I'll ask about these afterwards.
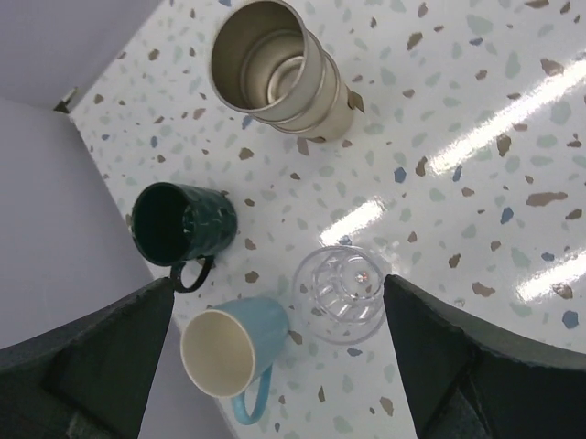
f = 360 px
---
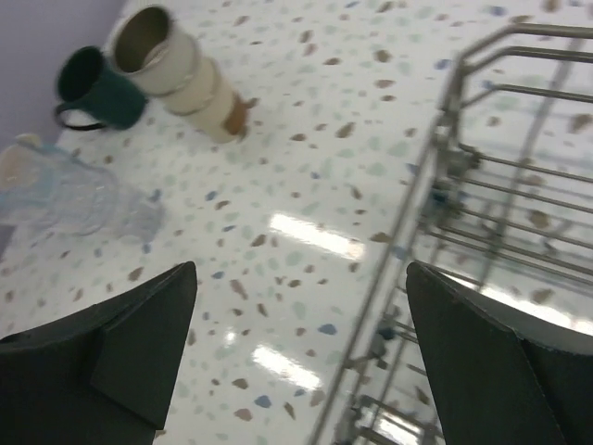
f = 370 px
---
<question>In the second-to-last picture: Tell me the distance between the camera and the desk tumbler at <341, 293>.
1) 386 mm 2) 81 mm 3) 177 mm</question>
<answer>1</answer>
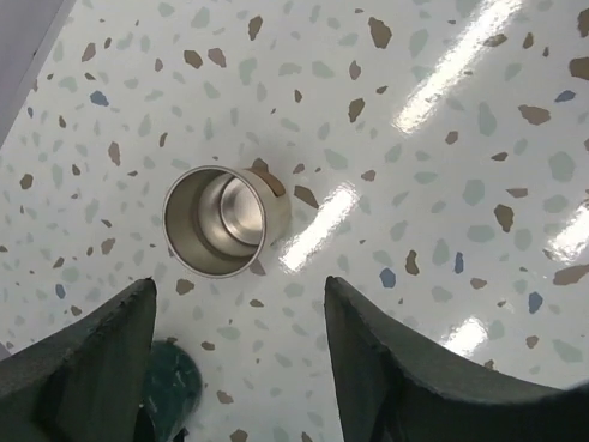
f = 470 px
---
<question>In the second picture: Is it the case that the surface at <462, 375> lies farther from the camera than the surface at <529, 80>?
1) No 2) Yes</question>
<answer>1</answer>
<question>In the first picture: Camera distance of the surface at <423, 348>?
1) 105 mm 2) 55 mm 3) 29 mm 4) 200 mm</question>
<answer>1</answer>
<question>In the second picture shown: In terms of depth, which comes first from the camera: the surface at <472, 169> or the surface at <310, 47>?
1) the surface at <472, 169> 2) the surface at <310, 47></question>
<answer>1</answer>
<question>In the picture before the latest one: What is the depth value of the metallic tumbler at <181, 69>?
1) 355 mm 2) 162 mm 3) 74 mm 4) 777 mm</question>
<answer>1</answer>
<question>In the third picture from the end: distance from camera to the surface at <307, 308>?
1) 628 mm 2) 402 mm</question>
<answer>2</answer>
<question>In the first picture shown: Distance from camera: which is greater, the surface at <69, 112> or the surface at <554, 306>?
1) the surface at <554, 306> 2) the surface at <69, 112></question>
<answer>2</answer>
